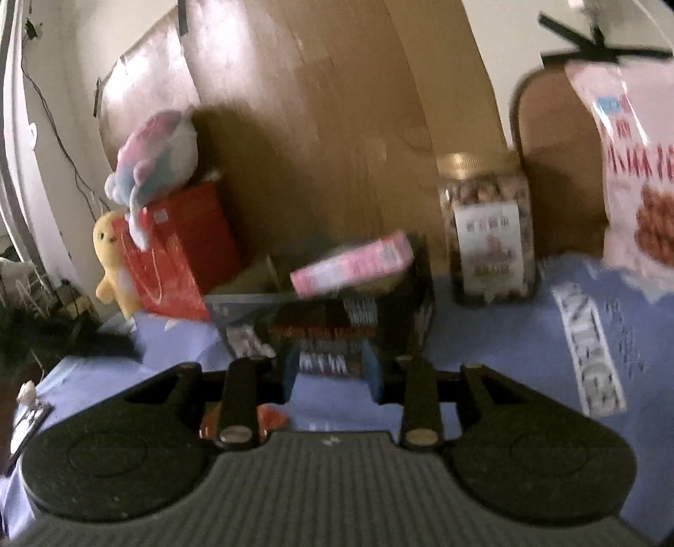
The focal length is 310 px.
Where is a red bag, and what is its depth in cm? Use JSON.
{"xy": [181, 253], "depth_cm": 40.4}
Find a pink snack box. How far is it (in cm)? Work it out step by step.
Position in the image: (354, 263)
Edges: (294, 289), (411, 248)
Size in the image = √((411 − 294)² + (289 − 248)²) = 124 px
Physical size ≈ 10.2 cm
Depth = focal length × physical size / size in the image = 310 × 10.2 / 124 = 25.5 cm
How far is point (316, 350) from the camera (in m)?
0.25
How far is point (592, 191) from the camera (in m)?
0.25
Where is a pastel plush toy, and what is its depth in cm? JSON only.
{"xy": [156, 156], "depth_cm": 36.1}
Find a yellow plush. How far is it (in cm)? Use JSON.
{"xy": [112, 261], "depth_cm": 49.9}
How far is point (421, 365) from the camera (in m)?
0.09
